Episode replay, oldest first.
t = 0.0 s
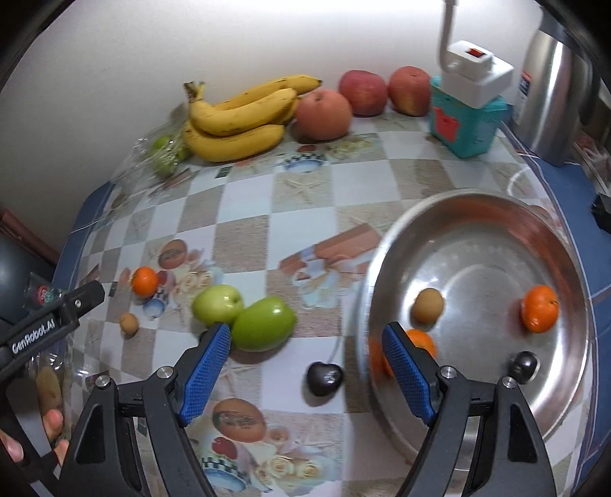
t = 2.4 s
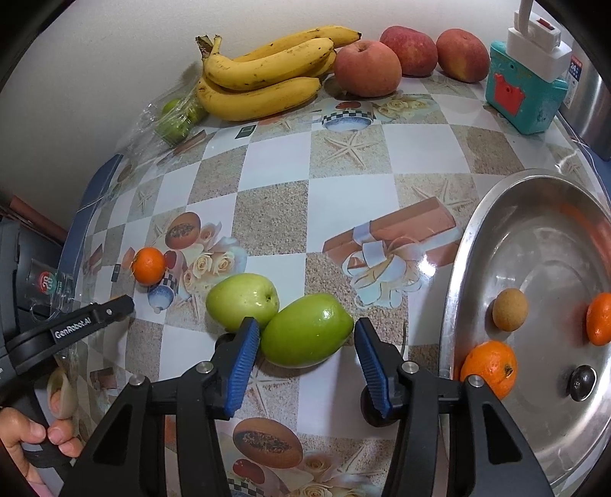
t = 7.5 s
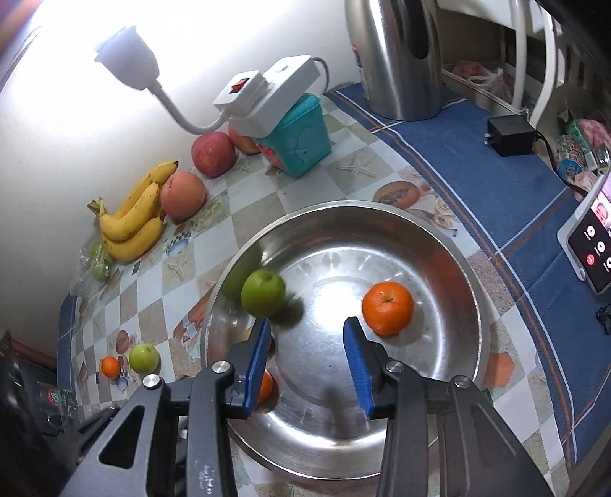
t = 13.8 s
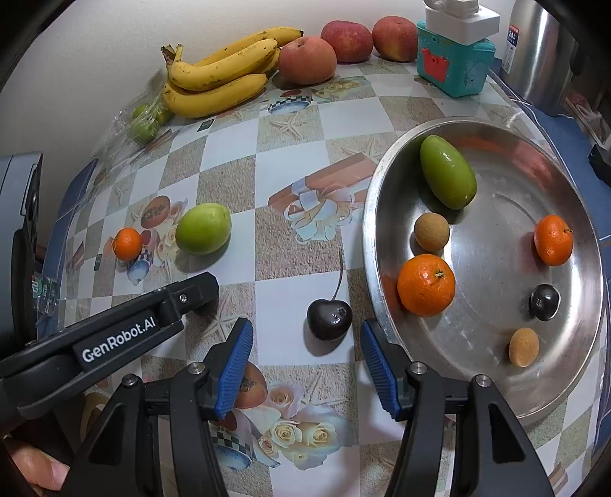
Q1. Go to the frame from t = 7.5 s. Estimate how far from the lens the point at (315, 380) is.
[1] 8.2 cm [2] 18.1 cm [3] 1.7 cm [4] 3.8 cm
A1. 2

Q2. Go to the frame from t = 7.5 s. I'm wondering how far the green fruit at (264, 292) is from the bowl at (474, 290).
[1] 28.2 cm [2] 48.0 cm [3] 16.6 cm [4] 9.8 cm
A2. 3

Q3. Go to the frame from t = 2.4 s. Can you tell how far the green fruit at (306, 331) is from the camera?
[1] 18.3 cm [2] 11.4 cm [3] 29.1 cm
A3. 2

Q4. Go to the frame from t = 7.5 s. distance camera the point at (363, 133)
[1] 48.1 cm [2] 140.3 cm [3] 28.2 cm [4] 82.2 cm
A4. 3

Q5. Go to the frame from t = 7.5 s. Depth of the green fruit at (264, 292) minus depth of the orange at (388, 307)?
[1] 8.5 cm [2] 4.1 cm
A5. 2

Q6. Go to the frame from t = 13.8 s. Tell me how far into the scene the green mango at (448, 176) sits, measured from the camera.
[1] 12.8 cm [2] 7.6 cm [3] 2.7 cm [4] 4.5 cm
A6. 1

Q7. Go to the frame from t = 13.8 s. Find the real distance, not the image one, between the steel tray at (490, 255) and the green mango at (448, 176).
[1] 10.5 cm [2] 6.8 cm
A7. 2

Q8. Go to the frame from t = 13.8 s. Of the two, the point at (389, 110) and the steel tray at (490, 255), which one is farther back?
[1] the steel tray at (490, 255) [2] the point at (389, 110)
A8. 2

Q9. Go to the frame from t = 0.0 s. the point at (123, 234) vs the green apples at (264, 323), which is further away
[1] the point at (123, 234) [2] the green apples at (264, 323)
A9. 1

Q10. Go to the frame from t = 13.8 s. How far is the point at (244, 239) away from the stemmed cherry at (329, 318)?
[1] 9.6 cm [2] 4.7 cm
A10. 1

